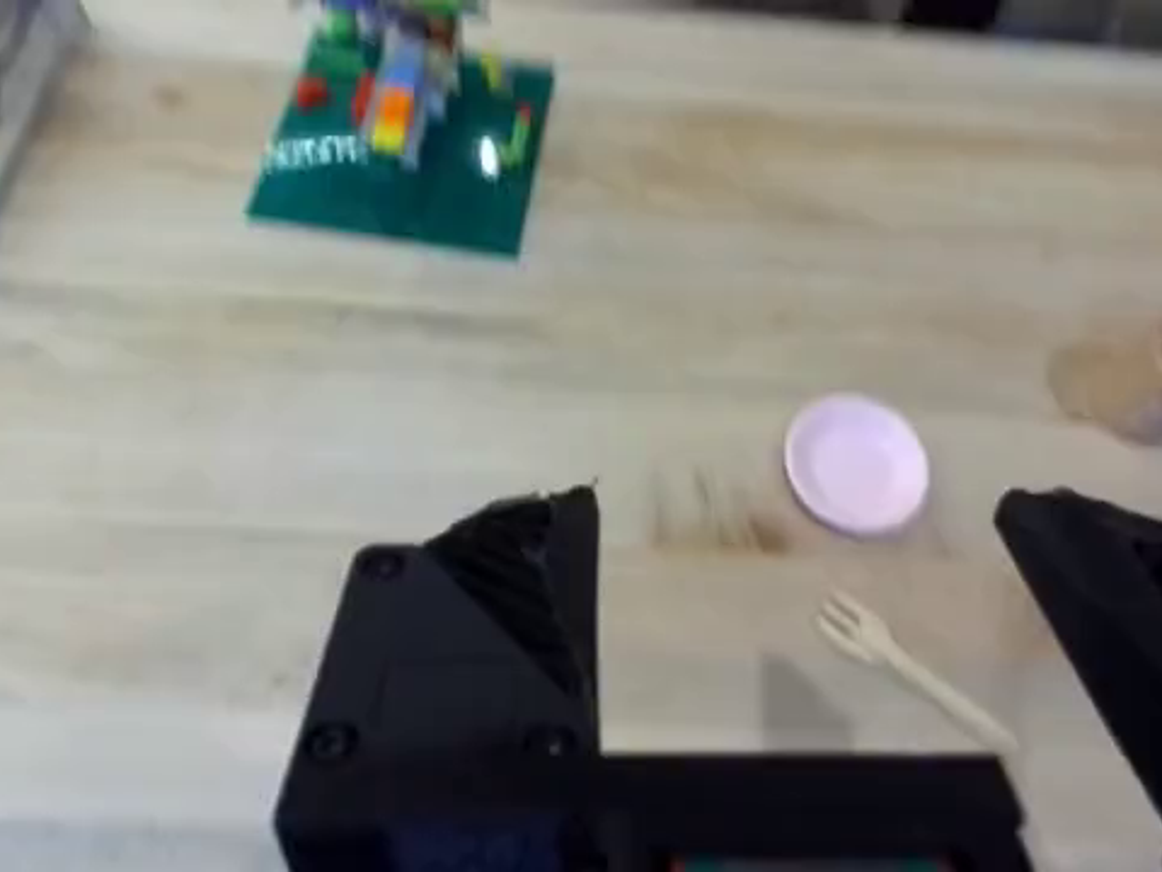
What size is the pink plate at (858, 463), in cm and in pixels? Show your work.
Real size ≈ 8.0 cm
Edge pixels: (785, 465), (928, 465)
Apparent size = 928 − 785 = 143 px
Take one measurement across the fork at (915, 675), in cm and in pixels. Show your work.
Real size ≈ 11.4 cm
Edge pixels: (823, 606), (1015, 750)
Apparent size = √((1015 − 823)² + (750 − 606)²) = 240 px
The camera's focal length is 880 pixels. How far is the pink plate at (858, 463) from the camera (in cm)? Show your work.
Distance = focal length × real size / apparent size = 880 × 8.0 / 143 = 49.2 cm
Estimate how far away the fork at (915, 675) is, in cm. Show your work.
Distance = focal length × real size / apparent size = 880 × 11.4 / 240 = 41.8 cm
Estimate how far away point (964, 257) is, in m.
0.557
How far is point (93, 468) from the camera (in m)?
0.446
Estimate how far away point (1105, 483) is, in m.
0.498
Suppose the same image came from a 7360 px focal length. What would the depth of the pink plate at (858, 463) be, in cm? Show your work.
Distance = focal length × real size / apparent size = 7360 × 8.0 / 143 = 411.7 cm
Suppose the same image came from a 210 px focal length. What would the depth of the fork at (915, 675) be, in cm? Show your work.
Distance = focal length × real size / apparent size = 210 × 11.4 / 240 = 10.0 cm
